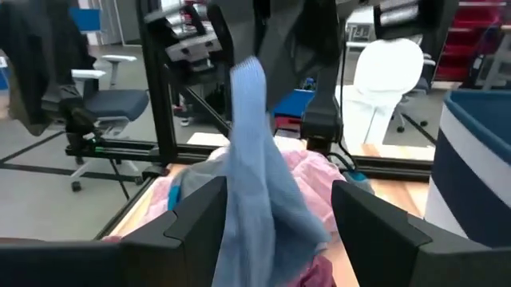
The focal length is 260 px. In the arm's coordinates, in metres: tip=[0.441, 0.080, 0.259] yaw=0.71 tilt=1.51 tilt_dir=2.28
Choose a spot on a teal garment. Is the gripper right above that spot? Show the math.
Teal garment: pixel (272, 200)
Where the gripper would land: (281, 201)
Offset right in the image: about -0.004 m
Offset up in the image: about 0.002 m
Image right, in the arm's axes = (cos(yaw), sin(yaw)) = (cos(0.71), sin(0.71)) = (0.758, 0.652)
Image up, in the arm's axes = (-sin(yaw), cos(yaw)) = (-0.652, 0.758)
Move = offset right * image right + offset up * image up = -0.004 * (0.758, 0.652) + 0.002 * (-0.652, 0.758) = (-0.004, -0.001) m
Target = tip + move = (0.441, 0.080) + (-0.004, -0.001) = (0.437, 0.079) m
Distance to move = sqrt((-0.004)^2 + (-0.001)^2) = 0.004 m
Lined up (within 0.02 m)? 0.004 < 0.02, so yes
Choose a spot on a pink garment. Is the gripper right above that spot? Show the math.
Pink garment: pixel (314, 273)
Where the gripper would land: (281, 201)
Offset right in the image: about 0.064 m
Offset up in the image: about 0.149 m (as if seen from straight overhead; perspective puts the point's pixel below the landing spot)
Image right, in the arm's axes = (cos(yaw), sin(yaw)) = (cos(0.71), sin(0.71)) = (0.758, 0.652)
Image up, in the arm's axes = (-sin(yaw), cos(yaw)) = (-0.652, 0.758)
Move = offset right * image right + offset up * image up = 0.064 * (0.758, 0.652) + 0.149 * (-0.652, 0.758) = (-0.049, 0.155) m
Target = tip + move = (0.441, 0.080) + (-0.049, 0.155) = (0.392, 0.235) m
Distance to move = sqrt((-0.049)^2 + 0.155^2) = 0.163 m
Lined up (within 0.02 m)? 0.163 >= 0.02, so no
